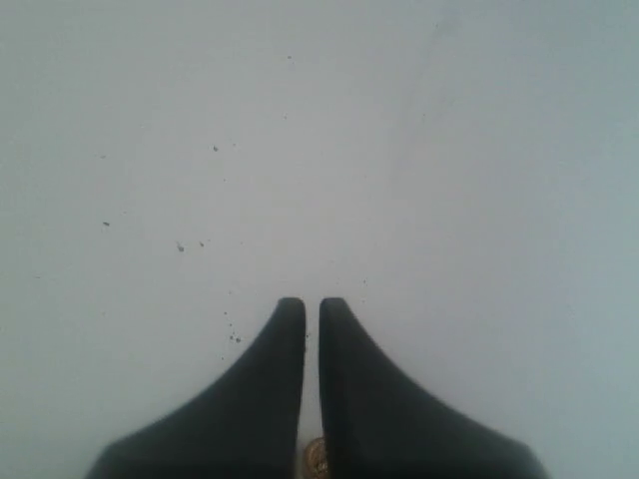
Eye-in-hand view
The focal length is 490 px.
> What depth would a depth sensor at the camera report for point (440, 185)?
71cm
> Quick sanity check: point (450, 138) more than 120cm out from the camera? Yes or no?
no
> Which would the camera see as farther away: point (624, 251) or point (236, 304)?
point (624, 251)
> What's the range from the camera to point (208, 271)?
64cm
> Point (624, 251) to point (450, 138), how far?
32cm
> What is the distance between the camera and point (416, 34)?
72cm
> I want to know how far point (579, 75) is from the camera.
76cm
